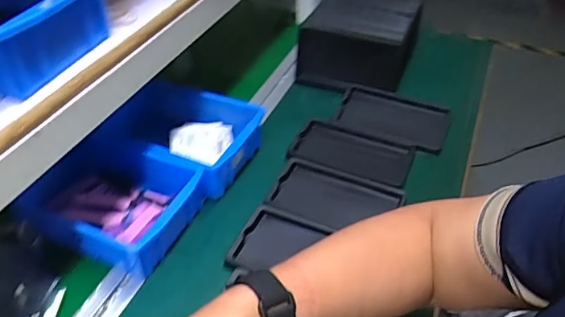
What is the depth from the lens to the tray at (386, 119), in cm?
74.0
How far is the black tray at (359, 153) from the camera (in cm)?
68.9
